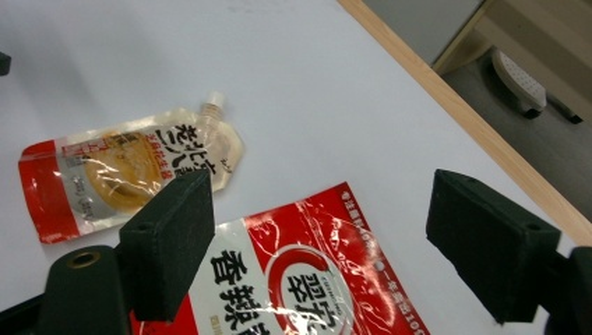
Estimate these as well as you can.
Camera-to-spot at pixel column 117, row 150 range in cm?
The spot at pixel column 117, row 150 has a depth from the camera of 23.8 cm.
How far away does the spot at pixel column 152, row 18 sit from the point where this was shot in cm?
The spot at pixel column 152, row 18 sits 35.0 cm from the camera.
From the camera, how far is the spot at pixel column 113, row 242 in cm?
From the look of it, the spot at pixel column 113, row 242 is 21.8 cm from the camera.
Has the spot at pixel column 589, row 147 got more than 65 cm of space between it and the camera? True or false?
True
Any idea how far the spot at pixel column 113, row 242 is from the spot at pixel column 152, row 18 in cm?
The direct distance between the spot at pixel column 113, row 242 and the spot at pixel column 152, row 18 works out to 26.6 cm.
